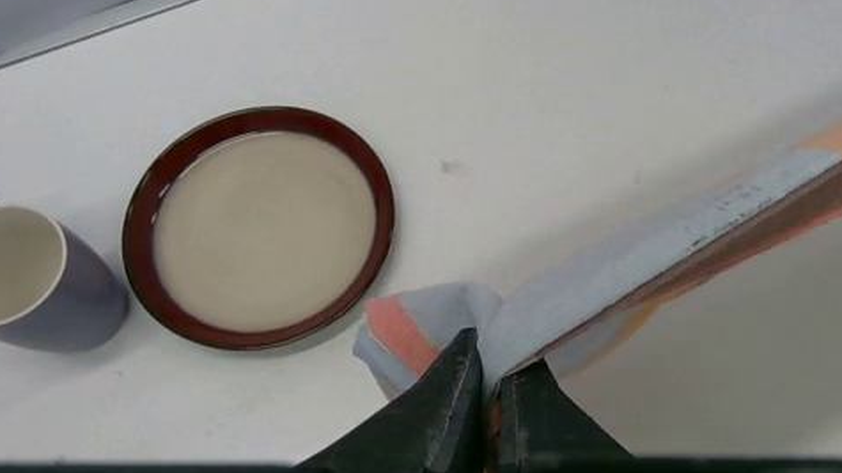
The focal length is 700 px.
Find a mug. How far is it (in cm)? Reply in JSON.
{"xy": [39, 291], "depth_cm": 45.2}
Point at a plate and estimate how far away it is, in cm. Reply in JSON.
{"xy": [259, 220], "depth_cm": 54.2}
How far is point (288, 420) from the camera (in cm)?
48.7
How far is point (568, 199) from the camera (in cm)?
55.8
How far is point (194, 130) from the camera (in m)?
0.552
